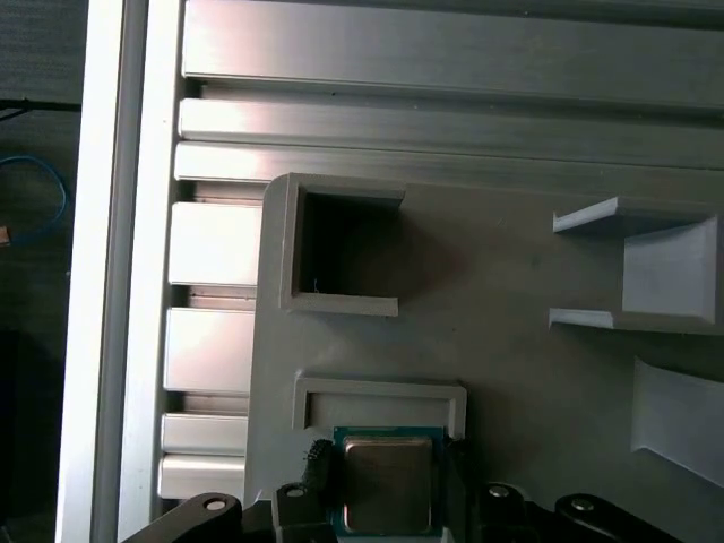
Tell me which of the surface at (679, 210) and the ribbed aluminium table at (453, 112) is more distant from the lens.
The ribbed aluminium table at (453, 112) lies farther out.
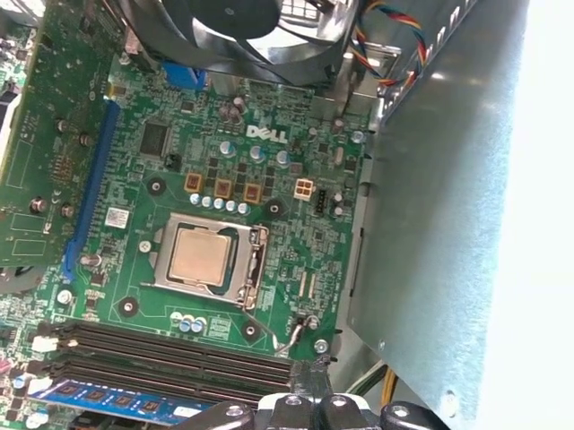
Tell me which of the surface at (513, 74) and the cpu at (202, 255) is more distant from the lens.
The cpu at (202, 255) lies farther out.
